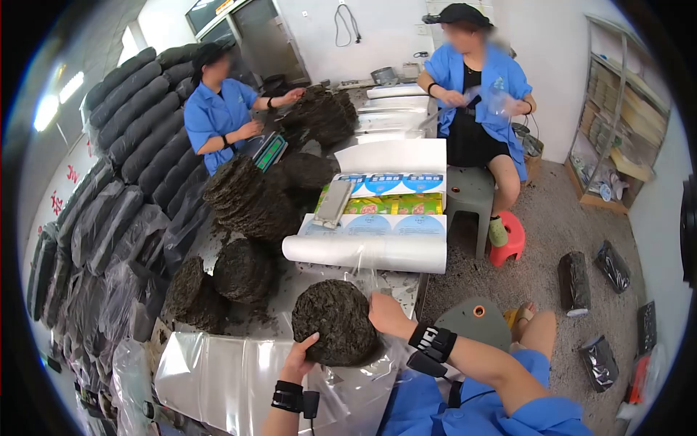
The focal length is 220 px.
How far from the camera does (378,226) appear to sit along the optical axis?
0.67 metres

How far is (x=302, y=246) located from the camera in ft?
2.07

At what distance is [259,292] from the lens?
2.082ft

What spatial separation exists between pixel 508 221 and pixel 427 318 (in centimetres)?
76.1

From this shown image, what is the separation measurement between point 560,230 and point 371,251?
151.7 cm

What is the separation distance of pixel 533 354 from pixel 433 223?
493 millimetres

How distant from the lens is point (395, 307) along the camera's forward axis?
431 mm

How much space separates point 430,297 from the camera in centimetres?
121.7

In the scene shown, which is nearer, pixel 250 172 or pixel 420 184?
pixel 250 172

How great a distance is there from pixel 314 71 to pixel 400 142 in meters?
1.49

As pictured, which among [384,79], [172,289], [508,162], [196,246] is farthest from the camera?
[384,79]

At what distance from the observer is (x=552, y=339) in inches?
14.80

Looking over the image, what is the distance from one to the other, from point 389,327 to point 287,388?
10.66 inches

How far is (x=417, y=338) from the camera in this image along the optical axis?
360 mm

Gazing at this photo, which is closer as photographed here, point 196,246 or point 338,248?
point 338,248

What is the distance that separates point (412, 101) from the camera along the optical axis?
1164 millimetres

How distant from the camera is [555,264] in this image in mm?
1023

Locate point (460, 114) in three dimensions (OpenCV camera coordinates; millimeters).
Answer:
(506, -576, 916)

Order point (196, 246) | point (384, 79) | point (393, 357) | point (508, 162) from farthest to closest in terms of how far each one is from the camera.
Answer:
point (384, 79)
point (196, 246)
point (508, 162)
point (393, 357)

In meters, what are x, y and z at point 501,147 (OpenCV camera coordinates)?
(0.712, -0.416, 0.883)

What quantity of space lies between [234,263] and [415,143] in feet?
2.41

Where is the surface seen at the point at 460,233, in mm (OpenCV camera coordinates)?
(727, 17, 1475)

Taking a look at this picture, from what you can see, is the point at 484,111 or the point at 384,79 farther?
the point at 384,79
